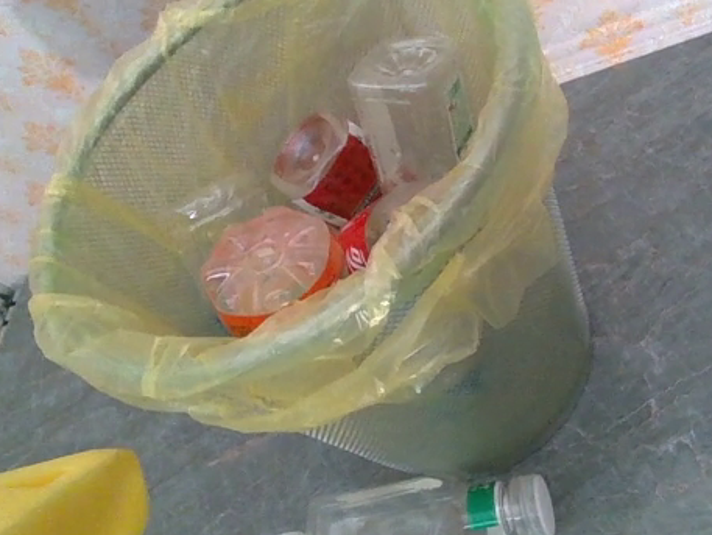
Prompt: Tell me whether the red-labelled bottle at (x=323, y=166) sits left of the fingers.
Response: yes

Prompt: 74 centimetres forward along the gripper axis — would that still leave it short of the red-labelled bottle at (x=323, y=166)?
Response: no

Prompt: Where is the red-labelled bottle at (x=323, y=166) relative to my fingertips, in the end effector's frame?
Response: Move the gripper 3 inches left, 2 inches down and 12 inches forward.

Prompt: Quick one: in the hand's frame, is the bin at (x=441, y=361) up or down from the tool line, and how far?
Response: The up/down move of the end effector in its own frame that lines it up with the bin at (x=441, y=361) is 3 inches down.

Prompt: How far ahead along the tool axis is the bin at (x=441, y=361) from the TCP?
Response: Something like 5 inches.

